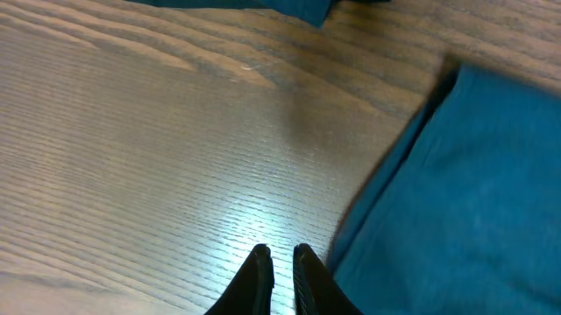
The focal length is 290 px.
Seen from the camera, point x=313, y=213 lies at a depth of 20.8 cm.
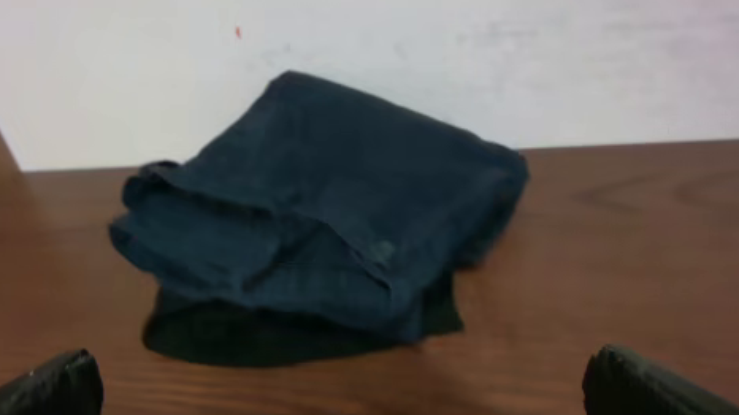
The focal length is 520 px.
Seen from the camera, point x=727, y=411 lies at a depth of 6.9 cm.
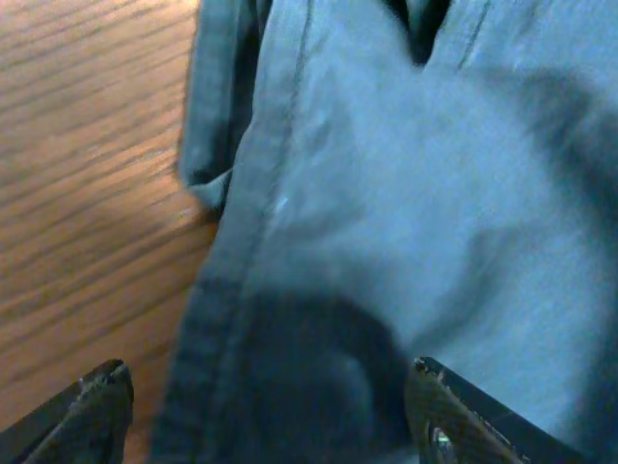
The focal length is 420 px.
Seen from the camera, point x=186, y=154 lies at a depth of 12.4 cm.
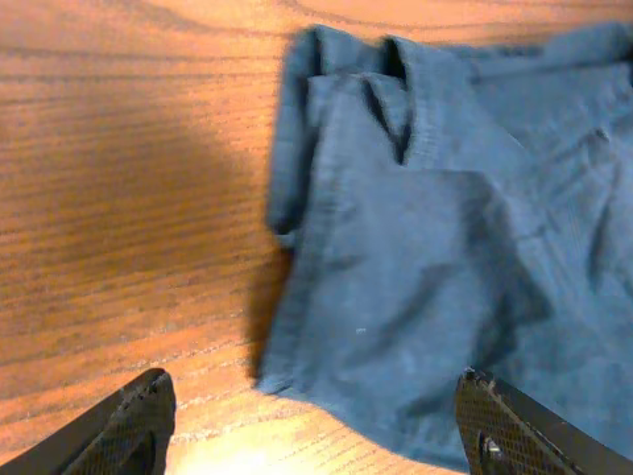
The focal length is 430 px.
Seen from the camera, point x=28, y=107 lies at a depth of 20.0 cm.
